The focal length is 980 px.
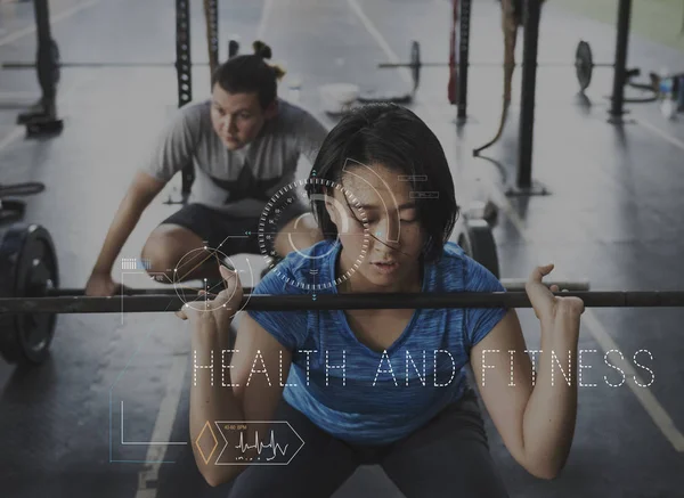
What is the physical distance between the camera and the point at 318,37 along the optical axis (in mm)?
7336

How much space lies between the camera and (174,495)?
169 centimetres

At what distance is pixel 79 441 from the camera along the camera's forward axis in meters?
1.86

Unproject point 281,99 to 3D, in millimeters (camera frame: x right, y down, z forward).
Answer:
(-125, -306, 1997)

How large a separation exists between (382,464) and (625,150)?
316cm

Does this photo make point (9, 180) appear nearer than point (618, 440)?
No

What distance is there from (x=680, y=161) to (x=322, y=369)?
3179mm

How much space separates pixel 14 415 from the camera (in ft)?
6.46

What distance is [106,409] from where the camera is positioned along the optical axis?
200cm

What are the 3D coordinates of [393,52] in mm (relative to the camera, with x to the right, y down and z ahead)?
(352, -1329, 6613)

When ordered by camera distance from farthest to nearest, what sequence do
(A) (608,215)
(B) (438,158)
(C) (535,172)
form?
(C) (535,172), (A) (608,215), (B) (438,158)

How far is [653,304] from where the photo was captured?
1274mm

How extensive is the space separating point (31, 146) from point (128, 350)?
218 centimetres

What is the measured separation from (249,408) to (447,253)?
31 centimetres

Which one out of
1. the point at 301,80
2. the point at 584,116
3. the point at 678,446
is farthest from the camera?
the point at 301,80

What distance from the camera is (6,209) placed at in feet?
10.9

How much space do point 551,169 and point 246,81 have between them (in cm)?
226

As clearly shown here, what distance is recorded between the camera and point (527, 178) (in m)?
3.63

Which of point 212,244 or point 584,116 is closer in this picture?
point 212,244

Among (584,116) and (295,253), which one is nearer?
(295,253)

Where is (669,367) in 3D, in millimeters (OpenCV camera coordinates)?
(718, 260, 2139)

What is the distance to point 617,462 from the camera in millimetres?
1786

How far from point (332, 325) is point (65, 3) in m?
8.85
